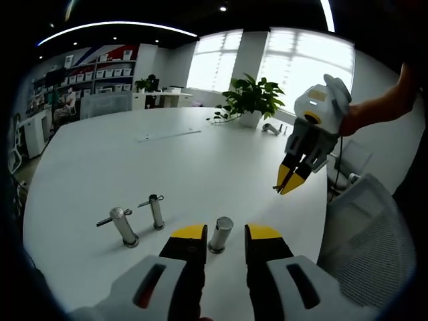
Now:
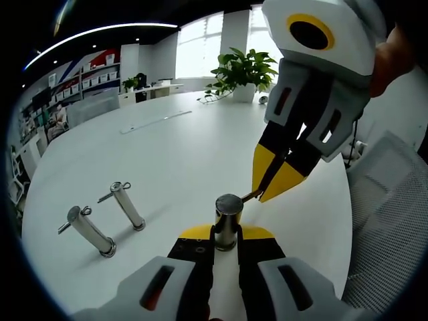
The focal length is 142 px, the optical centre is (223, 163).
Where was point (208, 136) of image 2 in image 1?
[214, 160]
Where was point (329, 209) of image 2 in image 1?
[302, 233]
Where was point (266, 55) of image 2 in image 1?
[276, 86]
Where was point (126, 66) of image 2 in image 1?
[141, 65]
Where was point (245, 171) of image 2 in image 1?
[241, 196]
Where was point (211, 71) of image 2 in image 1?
[223, 93]
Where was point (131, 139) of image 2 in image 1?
[146, 150]
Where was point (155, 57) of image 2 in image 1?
[170, 62]
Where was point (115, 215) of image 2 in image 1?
[137, 215]
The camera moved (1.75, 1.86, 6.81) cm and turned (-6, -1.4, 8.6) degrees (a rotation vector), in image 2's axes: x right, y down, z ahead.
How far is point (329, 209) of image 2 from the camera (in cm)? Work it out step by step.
Match in image 1: (302, 233)
Lens distortion: too large to triangulate
Depth by eye ≈ 16.4 cm
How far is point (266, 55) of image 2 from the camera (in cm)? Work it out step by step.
Match in image 1: (276, 86)
Lens distortion: too large to triangulate
Depth by eye ≈ 61.4 cm
